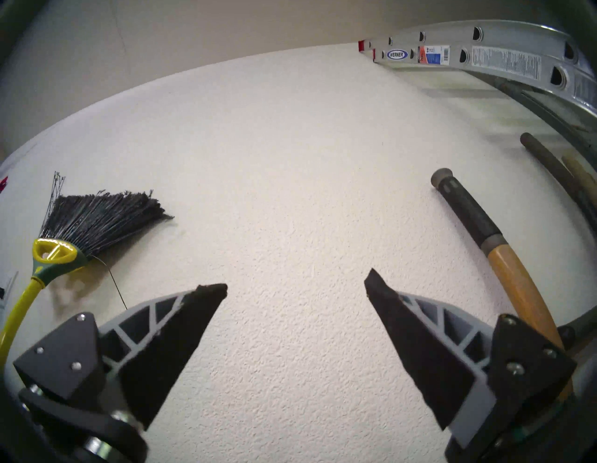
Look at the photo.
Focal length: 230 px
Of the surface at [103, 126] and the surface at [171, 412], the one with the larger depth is the surface at [103, 126].
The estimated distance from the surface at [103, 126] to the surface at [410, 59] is 145.7 cm.
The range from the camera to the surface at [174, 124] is 79.9 cm.
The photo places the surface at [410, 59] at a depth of 71.8 cm.
